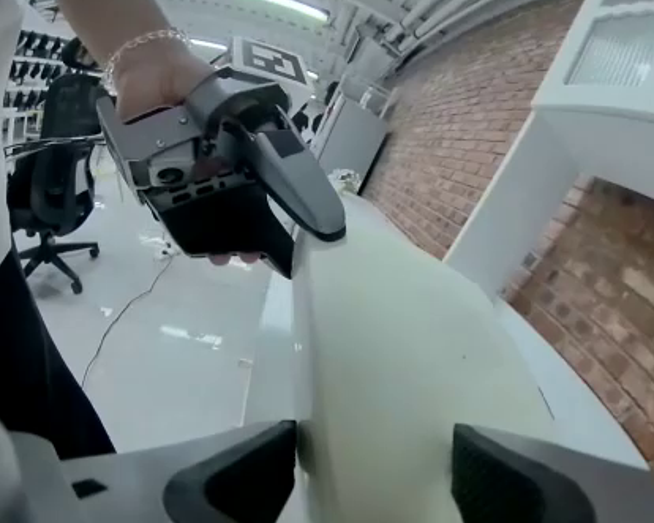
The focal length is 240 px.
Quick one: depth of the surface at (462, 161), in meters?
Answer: That's 1.048 m.
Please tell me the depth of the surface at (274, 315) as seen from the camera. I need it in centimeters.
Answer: About 30.8 cm from the camera.
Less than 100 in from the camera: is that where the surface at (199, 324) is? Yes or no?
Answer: Yes.
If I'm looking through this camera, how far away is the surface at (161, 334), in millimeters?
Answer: About 1236 mm from the camera.
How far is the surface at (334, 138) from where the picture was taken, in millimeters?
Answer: The surface at (334, 138) sits about 2239 mm away.
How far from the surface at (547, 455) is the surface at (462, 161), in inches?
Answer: My estimate is 51.2 in.
